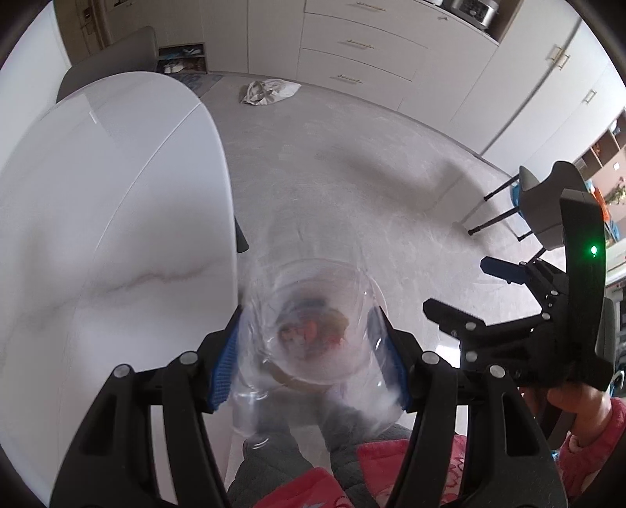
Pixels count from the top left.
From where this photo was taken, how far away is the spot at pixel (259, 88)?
Around 140 cm.

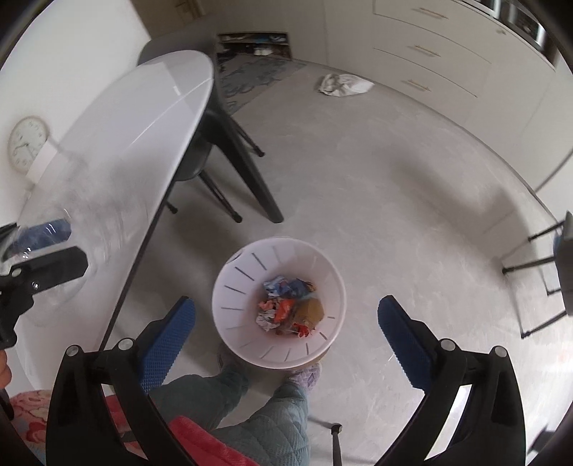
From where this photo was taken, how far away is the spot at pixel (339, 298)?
Around 40 cm.

